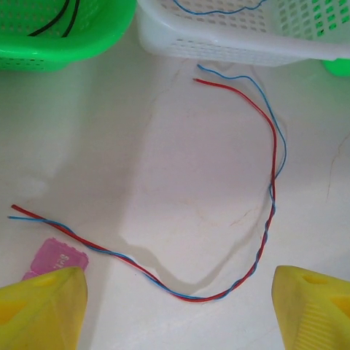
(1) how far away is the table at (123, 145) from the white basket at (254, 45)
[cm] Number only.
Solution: 15.1
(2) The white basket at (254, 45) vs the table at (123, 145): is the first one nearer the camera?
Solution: yes
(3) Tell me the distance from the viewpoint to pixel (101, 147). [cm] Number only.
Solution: 27.9
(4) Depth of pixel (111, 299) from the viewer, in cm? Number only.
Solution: 26.4
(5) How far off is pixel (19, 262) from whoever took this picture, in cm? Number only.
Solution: 23.9
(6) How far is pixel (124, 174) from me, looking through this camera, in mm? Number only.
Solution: 285
